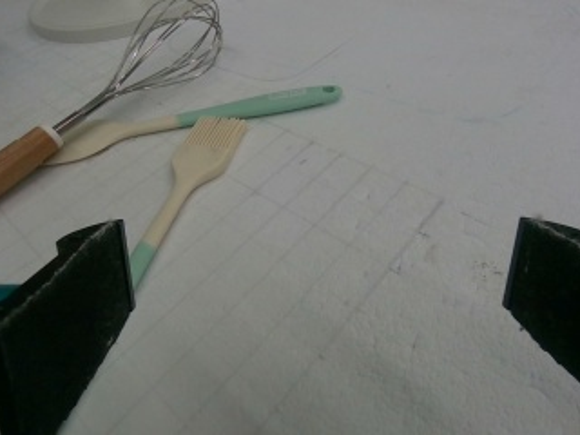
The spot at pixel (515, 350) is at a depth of 5.4 inches.
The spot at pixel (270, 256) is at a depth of 6.8 inches.
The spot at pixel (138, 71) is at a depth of 12.0 inches.
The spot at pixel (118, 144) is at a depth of 9.5 inches.
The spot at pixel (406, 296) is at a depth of 6.1 inches.
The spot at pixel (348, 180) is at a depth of 7.9 inches.
